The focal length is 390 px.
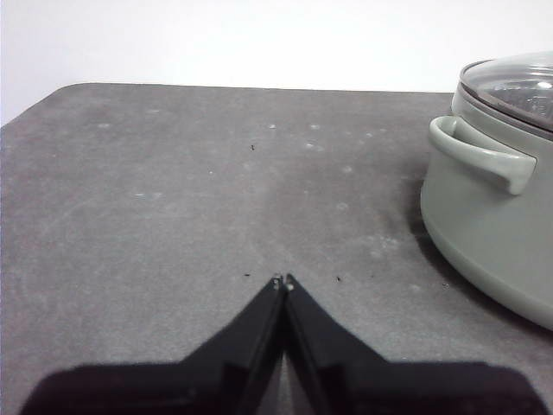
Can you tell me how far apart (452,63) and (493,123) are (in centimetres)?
60.2

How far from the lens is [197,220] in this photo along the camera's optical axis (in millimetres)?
371

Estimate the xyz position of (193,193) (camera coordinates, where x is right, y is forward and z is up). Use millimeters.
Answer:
(-94, 412, 16)

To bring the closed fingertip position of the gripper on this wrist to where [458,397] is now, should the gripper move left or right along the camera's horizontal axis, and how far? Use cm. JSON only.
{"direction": "right", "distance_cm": 2.3}

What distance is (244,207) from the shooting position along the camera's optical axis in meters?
0.394

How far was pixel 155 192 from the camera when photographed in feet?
1.346

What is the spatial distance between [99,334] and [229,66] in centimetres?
59.7

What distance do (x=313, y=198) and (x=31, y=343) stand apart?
10.64 inches

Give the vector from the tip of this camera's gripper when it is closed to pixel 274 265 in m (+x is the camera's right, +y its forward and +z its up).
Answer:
(-0.007, 0.189, -0.021)

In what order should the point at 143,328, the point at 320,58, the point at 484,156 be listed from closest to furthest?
the point at 484,156, the point at 143,328, the point at 320,58

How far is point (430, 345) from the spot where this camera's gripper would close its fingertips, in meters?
0.174

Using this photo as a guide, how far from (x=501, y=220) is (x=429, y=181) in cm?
8.6

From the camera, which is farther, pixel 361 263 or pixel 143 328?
pixel 361 263

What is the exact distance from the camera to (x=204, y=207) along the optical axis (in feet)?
1.280

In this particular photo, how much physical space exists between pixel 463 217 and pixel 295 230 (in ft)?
0.474

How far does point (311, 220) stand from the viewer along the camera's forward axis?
0.379 metres

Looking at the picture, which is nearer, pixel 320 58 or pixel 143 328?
pixel 143 328

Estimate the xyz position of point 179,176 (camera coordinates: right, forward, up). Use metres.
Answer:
(-0.116, 0.442, 0.035)

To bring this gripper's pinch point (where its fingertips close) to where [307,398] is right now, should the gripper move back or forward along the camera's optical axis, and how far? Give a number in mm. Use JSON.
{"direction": "back", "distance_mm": 48}

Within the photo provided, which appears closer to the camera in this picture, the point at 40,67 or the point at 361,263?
the point at 361,263

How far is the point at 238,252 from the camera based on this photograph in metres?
0.335

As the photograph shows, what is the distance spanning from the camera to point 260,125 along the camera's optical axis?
0.583 m

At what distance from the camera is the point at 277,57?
0.740 m

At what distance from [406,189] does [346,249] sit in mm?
137

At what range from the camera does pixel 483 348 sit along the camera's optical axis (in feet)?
0.854

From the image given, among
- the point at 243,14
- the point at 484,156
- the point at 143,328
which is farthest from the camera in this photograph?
the point at 243,14

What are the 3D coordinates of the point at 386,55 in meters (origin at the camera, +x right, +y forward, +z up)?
(0.199, 0.754, 0.291)
